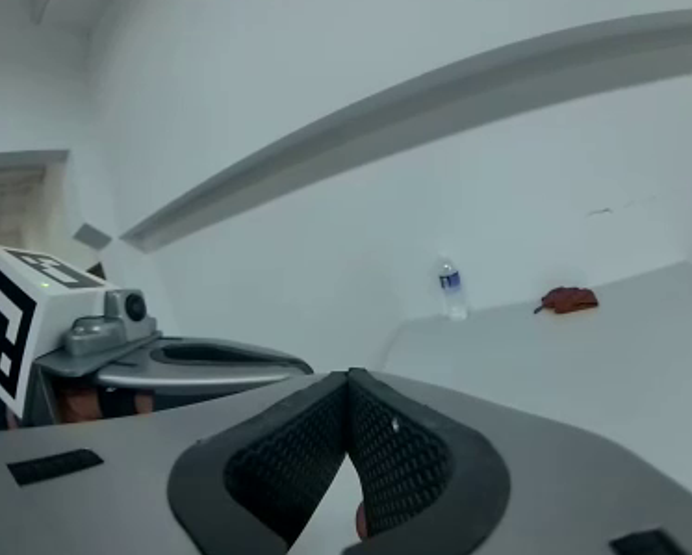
true distance the spot at pixel [512, 331] to the spot at pixel [145, 166]	1.405m
farther of the spot at pixel [251, 97] and the spot at pixel [136, 160]	the spot at pixel [136, 160]
the spot at pixel [145, 166] vs the spot at pixel [425, 193] nearer	the spot at pixel [425, 193]
the spot at pixel [512, 331] camera range	0.643m
